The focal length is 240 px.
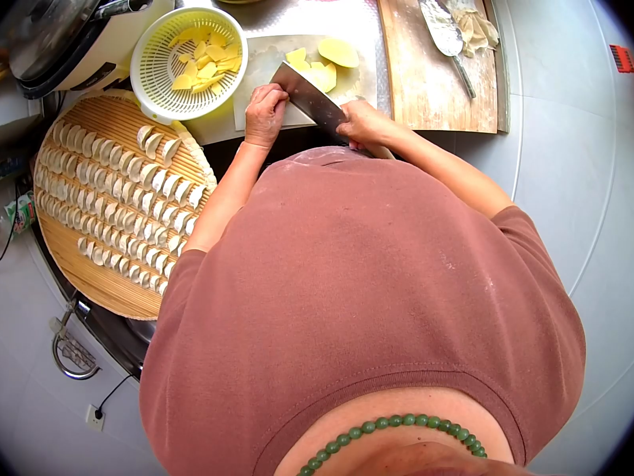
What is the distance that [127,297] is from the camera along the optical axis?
52.0 centimetres

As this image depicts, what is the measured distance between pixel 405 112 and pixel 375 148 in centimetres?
15.2

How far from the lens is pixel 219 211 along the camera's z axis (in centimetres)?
34.9

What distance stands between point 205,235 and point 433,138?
81.6 centimetres

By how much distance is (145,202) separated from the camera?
409 mm

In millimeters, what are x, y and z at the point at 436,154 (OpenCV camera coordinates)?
(172, -118, 303)

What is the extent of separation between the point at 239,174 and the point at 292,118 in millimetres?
167

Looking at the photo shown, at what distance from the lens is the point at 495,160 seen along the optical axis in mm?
573

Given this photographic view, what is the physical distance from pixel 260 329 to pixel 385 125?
0.316 metres

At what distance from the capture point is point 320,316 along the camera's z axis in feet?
0.503

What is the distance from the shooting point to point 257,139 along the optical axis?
39.1 centimetres

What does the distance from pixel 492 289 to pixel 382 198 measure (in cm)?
11.8

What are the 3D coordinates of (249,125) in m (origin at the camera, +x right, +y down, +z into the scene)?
(-0.117, -0.196, 0.382)

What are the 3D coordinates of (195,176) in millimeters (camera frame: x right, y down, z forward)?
(-237, -121, 425)

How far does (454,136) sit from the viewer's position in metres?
0.721

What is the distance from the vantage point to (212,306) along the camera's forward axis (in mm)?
185

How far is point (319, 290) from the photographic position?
16.7 cm

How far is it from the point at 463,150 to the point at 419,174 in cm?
69.6
